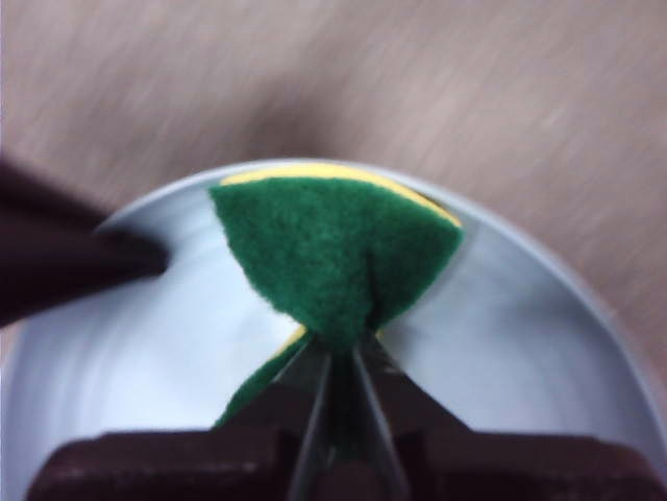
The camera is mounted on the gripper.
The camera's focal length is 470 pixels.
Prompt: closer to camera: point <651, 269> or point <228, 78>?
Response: point <651, 269>

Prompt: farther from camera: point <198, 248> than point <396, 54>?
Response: no

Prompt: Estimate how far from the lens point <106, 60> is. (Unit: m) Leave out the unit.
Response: 0.323

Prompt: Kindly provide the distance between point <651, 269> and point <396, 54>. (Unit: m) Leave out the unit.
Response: 0.205

